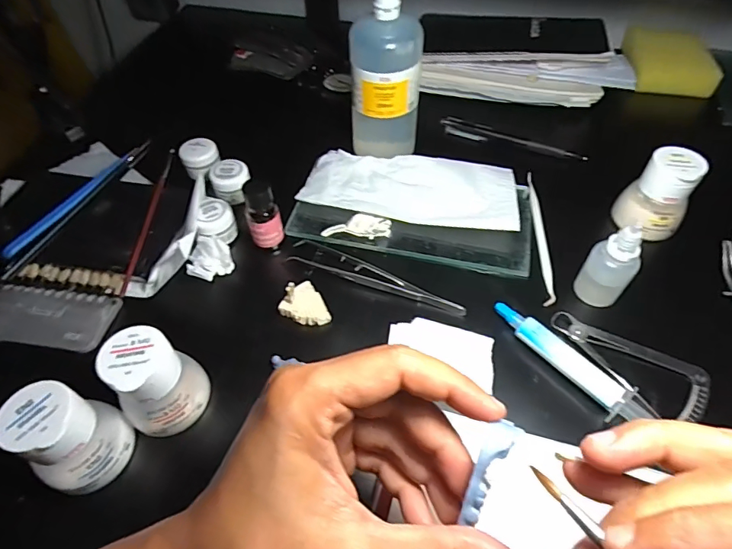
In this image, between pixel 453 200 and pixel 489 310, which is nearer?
pixel 489 310

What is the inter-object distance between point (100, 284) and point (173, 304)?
58 mm

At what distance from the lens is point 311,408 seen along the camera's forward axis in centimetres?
16.8

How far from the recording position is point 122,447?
0.267 metres

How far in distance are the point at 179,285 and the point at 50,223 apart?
0.119 meters

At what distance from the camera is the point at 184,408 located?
27.6 cm

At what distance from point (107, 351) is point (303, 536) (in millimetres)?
160

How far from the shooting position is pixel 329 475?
17.0cm

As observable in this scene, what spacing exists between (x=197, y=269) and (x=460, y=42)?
0.436 meters

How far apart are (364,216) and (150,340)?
20.0 centimetres

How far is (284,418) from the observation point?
0.167m

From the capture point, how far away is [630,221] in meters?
0.371

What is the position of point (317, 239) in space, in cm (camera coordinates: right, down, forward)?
(-4.0, -2.9, 37.7)

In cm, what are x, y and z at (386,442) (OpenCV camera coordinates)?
(0.9, 7.6, 20.4)

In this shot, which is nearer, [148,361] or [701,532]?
[701,532]

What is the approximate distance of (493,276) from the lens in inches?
13.80

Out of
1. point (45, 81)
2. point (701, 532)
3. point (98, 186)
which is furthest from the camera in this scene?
point (45, 81)

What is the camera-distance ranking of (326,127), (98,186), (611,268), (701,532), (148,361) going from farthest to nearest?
(326,127) > (98,186) > (611,268) > (148,361) > (701,532)

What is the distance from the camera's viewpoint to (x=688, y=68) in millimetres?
493

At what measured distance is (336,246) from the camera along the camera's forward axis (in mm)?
371

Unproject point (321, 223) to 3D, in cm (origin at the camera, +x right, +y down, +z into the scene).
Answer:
(-3.8, -4.4, 38.9)

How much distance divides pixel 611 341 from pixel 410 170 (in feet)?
0.710

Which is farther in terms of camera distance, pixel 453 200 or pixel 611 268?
pixel 453 200
